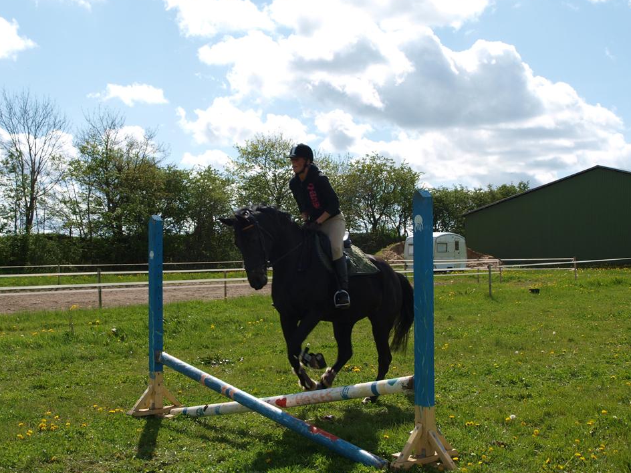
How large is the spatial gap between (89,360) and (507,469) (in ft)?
23.9

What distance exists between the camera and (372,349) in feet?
32.9

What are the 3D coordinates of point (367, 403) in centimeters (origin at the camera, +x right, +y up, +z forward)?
(63, -203, 678)

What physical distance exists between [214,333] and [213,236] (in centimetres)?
2990

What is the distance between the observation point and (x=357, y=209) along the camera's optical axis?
57.1 m

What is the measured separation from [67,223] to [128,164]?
603cm

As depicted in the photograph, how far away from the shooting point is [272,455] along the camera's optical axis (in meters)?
4.89

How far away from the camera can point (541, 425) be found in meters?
5.46

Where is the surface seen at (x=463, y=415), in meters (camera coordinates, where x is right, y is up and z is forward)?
(1.53, -1.86, 5.85)

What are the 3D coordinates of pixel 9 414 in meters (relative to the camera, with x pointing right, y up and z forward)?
(-3.46, -2.02, 6.18)

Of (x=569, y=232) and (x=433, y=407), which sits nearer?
(x=433, y=407)

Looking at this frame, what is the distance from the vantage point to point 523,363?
28.0 ft

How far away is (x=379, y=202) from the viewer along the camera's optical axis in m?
58.2

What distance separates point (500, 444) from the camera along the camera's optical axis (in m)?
4.97

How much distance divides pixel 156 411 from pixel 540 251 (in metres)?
43.9

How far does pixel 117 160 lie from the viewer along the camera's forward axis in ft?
129

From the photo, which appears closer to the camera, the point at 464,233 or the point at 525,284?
the point at 525,284

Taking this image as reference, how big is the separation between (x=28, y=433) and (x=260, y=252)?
9.66 ft

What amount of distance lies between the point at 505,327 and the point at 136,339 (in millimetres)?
7683

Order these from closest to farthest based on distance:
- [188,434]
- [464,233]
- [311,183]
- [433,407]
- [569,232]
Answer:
[433,407]
[188,434]
[311,183]
[569,232]
[464,233]

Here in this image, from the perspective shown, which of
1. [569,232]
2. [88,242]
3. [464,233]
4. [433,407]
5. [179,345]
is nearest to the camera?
[433,407]

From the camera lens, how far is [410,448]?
4.40 metres

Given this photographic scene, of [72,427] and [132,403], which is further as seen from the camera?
[132,403]
